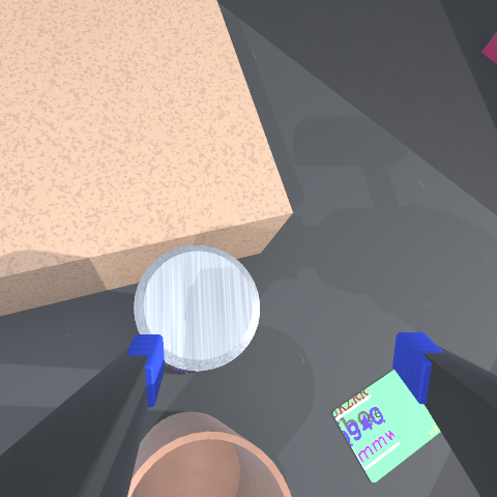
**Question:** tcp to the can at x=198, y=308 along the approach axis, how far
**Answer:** Close to 4.4 cm.

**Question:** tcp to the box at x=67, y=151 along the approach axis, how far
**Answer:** Close to 13.0 cm.

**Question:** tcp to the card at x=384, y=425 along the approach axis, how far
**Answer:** Close to 14.0 cm.

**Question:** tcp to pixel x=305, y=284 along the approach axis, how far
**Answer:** Close to 19.2 cm.

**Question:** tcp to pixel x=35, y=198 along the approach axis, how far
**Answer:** Close to 11.1 cm.

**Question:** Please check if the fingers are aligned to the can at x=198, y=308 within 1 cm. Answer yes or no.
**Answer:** No

